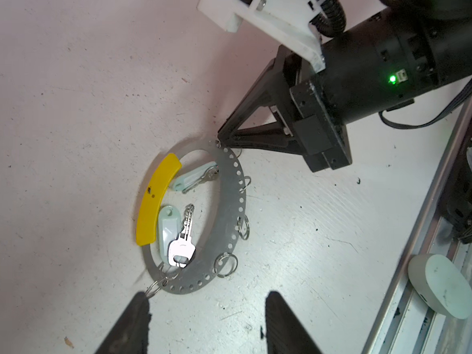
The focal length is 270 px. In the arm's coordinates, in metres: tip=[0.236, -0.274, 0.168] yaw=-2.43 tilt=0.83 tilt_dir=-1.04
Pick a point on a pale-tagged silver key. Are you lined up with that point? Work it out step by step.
Pale-tagged silver key: pixel (182, 247)
Going straight down, the gripper lands at: (172, 281)
Gap right in the picture ≈ 0.009 m
Gap up in the picture ≈ 0.027 m
Picture right, in the arm's axes = (cos(yaw), sin(yaw)) = (cos(-2.43), sin(-2.43)) = (-0.757, -0.653)
Picture up, in the arm's axes = (-sin(yaw), cos(yaw)) = (0.653, -0.757)
Move = gap right × picture right + gap up × picture up = 0.009 × (-0.757, -0.653) + 0.027 × (0.653, -0.757) = (0.011, -0.026) m
Goal = tip + move = (0.236, -0.274) + (0.011, -0.026) = (0.247, -0.300) m
Length of the move = √(0.011² + (-0.026)²) = 0.028 m
Lined up (within 0.02 m)? 0.028 ≥ 0.02, so no
